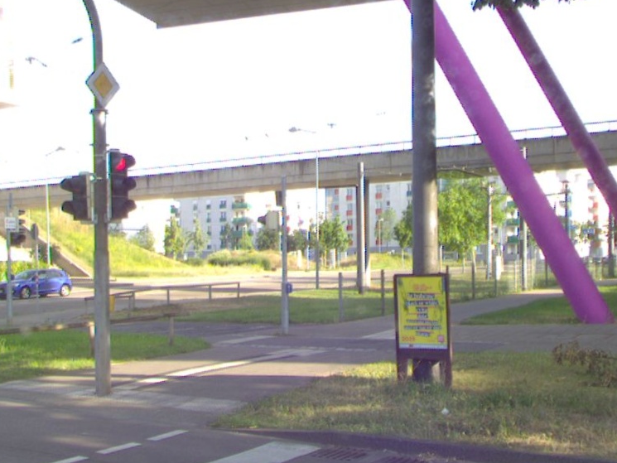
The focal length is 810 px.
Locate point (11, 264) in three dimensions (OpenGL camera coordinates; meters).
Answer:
(-18.76, -2.03, -50.50)

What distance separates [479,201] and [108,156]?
54162 mm

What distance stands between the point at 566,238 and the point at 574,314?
3239 mm

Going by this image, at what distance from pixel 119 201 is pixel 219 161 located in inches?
1600

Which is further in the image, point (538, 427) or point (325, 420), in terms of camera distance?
point (325, 420)

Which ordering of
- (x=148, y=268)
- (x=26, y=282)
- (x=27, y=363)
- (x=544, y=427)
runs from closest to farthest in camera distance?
(x=544, y=427)
(x=27, y=363)
(x=26, y=282)
(x=148, y=268)

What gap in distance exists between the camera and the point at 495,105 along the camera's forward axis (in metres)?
20.1

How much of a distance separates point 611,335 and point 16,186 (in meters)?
51.0

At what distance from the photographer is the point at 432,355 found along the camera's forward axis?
986cm

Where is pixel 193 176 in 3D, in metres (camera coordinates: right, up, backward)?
(-7.25, 3.27, -51.06)

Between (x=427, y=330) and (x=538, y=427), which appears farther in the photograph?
(x=427, y=330)

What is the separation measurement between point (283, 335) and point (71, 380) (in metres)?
7.23

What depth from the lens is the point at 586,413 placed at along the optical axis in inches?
321

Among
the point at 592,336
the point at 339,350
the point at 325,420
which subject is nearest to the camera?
the point at 325,420

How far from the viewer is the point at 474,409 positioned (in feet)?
27.2

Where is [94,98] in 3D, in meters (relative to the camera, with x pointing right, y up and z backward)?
(-2.70, 1.59, -10.23)

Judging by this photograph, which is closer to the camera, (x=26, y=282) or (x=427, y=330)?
(x=427, y=330)

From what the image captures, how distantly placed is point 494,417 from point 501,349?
6.72 meters

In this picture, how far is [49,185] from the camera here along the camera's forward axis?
2264 inches

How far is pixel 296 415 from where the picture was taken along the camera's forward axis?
8.64 meters

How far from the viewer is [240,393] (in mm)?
9922

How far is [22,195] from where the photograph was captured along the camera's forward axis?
58.9m

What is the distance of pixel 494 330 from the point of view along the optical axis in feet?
60.0
